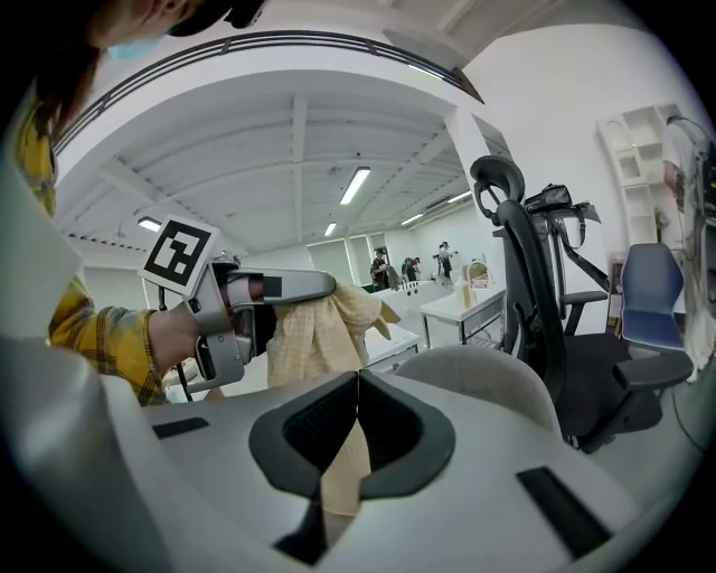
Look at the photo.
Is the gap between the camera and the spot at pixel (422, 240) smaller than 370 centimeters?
No
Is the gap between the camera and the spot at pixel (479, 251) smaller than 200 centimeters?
No
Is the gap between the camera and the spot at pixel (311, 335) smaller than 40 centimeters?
Yes
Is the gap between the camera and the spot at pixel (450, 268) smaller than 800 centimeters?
Yes
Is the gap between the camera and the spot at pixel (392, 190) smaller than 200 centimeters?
No
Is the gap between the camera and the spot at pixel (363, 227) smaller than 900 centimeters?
Yes
